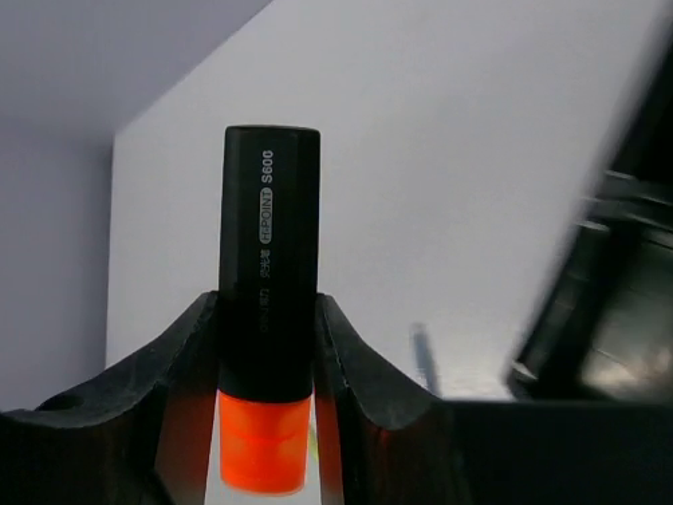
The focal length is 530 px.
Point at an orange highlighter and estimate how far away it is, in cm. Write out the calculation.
Location: (271, 165)
Opposite edges: (260, 493), (273, 126)
Span in the image = √((273 - 260)² + (493 - 126)²) = 367 px
Actual span ≈ 10.0 cm
Distance from the camera = focal length · actual span / span in the image = 530 · 10.0 / 367 = 14.4 cm
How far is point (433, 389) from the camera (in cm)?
37.5
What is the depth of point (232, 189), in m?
0.137
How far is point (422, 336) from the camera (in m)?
0.387
